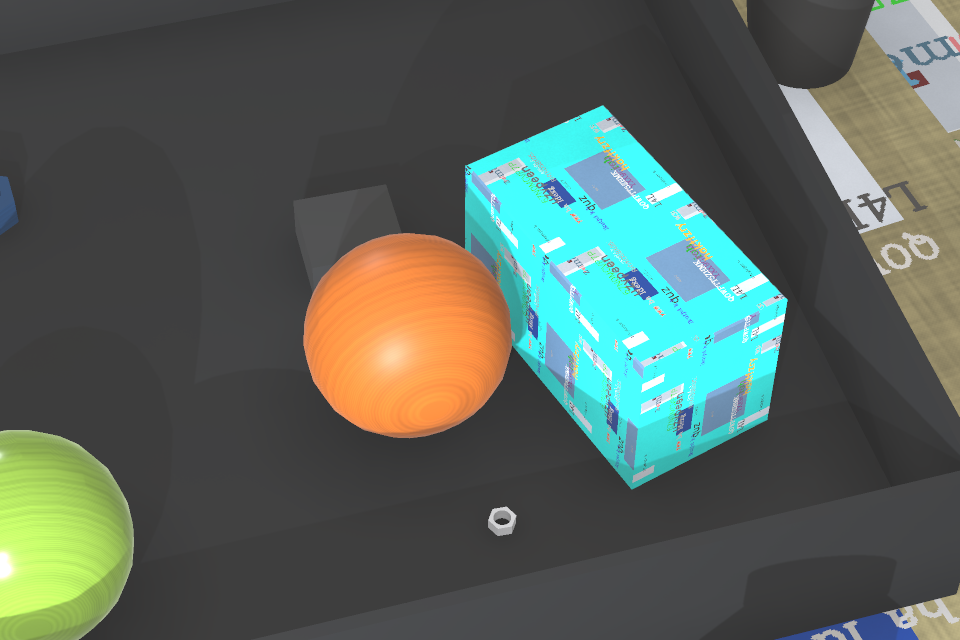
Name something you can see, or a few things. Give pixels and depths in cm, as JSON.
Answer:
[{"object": "box", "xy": [624, 294], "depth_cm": 86.6}]

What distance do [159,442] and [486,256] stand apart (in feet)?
0.496

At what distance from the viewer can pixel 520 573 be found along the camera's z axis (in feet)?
2.863

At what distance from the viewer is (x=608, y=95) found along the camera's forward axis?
1044 mm

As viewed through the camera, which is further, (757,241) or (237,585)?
(757,241)

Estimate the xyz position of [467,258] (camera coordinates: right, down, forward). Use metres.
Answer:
(-0.005, -0.024, 0.882)

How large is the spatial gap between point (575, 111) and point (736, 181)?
0.082 metres

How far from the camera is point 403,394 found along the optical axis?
34.01 inches

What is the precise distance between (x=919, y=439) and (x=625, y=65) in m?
0.273

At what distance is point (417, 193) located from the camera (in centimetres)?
100.3

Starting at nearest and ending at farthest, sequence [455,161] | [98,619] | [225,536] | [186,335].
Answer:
1. [98,619]
2. [225,536]
3. [186,335]
4. [455,161]

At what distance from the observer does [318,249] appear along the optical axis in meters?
0.954

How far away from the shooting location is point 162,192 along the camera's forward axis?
1.002 m

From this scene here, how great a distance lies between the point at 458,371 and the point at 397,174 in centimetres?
17.0

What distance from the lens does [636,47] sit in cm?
106.6

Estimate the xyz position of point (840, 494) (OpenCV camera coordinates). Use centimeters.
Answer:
(14.1, 6.8, 89.8)

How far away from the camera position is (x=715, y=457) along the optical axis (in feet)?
2.985

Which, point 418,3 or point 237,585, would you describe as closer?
point 237,585
